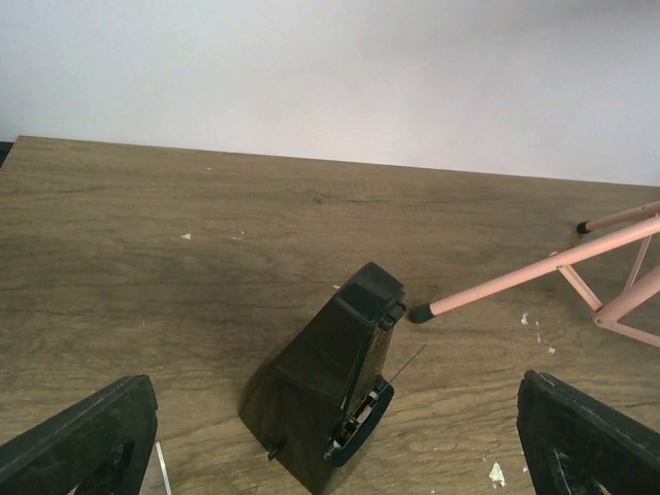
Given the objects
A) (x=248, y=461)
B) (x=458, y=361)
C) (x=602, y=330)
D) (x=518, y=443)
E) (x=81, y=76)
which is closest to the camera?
(x=248, y=461)

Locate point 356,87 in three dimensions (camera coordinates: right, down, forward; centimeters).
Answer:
(3.0, -21.9, 53.9)

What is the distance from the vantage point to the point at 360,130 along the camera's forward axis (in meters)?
0.592

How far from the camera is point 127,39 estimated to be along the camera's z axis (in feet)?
1.476

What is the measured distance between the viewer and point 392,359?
1.376 feet

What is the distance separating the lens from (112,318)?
0.381 meters

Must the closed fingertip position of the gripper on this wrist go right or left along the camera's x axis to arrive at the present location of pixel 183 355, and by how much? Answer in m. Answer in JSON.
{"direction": "left", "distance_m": 0.141}

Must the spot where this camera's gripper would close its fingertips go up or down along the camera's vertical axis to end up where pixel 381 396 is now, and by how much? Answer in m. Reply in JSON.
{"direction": "down", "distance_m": 0.080}

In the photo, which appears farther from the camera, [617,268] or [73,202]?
[617,268]

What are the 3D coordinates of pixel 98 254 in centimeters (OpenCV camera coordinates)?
(-24.9, 0.3, 42.3)

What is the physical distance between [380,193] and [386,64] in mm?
173

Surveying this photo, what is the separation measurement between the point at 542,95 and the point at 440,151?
0.165 meters

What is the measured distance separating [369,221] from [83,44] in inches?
15.52

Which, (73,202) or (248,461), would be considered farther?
(73,202)

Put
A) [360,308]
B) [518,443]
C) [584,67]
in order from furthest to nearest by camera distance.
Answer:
[584,67] > [518,443] > [360,308]

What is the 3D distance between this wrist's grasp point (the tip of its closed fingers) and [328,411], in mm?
176

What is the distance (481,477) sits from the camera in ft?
1.183

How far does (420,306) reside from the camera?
45.6 cm

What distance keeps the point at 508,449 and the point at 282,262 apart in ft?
0.987

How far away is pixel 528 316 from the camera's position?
0.500m

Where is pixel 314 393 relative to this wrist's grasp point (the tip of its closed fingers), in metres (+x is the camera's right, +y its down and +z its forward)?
(-0.013, 0.055, 0.160)

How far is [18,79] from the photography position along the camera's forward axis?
0.464 meters

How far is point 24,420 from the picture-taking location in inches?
12.27

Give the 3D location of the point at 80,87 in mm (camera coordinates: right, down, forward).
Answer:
(-305, -197, 481)

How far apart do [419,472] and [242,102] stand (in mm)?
471

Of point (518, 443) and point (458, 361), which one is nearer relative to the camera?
point (518, 443)

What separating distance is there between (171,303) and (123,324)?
4.7 cm
